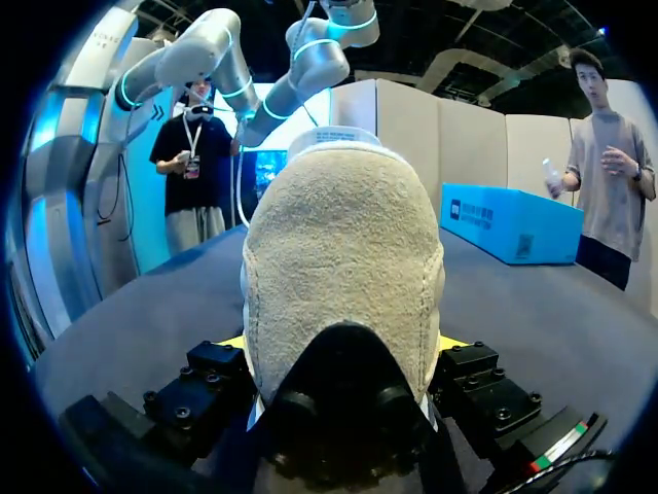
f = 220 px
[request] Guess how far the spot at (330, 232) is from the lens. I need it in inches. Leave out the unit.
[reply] 2.6
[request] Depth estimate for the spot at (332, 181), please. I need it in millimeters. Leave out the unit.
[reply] 67
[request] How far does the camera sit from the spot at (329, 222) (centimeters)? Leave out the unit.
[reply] 6.7
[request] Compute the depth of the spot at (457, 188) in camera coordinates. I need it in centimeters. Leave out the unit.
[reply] 52.8
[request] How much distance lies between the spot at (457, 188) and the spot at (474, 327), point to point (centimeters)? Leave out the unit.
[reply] 48.0
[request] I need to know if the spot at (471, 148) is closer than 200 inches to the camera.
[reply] Yes.
